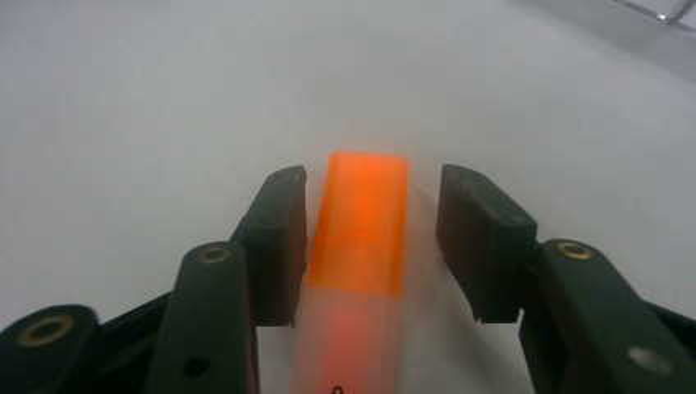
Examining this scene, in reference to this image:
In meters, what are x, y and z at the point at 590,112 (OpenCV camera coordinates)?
(0.084, -0.029, 0.123)

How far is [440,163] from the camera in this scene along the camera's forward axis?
0.387 feet

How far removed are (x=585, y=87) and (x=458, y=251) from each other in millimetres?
90

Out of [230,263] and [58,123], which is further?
[58,123]

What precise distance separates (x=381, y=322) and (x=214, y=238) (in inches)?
2.37

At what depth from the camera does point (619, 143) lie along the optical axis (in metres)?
0.118

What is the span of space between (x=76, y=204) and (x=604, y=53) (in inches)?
7.77

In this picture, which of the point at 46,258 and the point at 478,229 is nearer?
the point at 478,229

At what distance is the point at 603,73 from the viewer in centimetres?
13.0

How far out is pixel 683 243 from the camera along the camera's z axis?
0.103 meters

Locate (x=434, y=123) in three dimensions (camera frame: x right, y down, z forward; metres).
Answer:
(0.030, -0.025, 0.125)

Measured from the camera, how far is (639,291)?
98mm

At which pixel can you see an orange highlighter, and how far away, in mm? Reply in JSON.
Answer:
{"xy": [361, 229], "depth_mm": 88}

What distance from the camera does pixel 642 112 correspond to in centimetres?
12.2

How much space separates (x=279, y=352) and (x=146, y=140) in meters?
0.089

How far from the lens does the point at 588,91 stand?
0.127 meters

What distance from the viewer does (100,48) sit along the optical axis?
149 mm

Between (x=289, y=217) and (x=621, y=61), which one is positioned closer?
(x=289, y=217)
